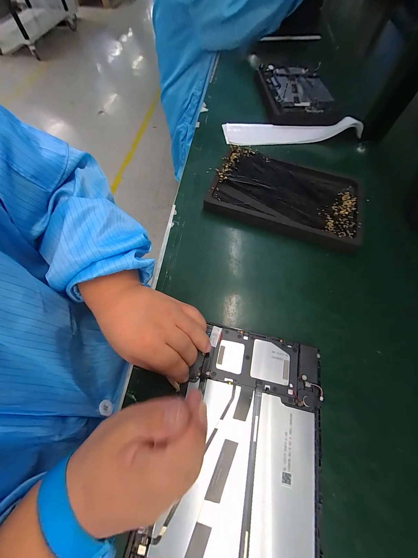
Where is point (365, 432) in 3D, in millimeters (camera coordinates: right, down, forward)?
(163, 160, 216)

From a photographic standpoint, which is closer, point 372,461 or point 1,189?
point 1,189

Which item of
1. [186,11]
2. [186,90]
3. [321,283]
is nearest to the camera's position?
[321,283]

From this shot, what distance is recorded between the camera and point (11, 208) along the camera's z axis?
18.0 cm

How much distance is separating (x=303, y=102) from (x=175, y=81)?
0.535m

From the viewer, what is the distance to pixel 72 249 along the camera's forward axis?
19.5cm

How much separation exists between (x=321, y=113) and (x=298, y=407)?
0.564 meters

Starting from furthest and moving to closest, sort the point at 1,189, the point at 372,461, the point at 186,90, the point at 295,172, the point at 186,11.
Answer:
1. the point at 186,90
2. the point at 186,11
3. the point at 295,172
4. the point at 372,461
5. the point at 1,189

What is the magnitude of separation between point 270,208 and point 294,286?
13.6cm

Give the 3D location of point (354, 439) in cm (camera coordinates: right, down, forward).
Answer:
(14.9, 16.5, 21.3)

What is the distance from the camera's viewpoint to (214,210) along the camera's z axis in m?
0.339

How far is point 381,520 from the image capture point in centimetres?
18.8

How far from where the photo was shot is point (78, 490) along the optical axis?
12.8 cm

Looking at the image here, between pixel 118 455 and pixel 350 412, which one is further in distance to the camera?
pixel 350 412

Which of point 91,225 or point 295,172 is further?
point 295,172

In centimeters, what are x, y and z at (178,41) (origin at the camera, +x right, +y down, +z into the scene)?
(-9.7, -75.7, 66.1)

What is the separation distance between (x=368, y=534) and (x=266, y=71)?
84.0cm

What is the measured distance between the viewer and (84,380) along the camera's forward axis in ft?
0.802

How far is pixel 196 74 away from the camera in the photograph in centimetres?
70.1

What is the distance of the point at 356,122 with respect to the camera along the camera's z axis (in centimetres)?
41.0

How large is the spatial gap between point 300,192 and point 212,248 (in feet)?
0.593

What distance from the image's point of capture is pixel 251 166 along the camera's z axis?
1.228 ft

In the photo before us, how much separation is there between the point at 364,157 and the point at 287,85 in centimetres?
28.0
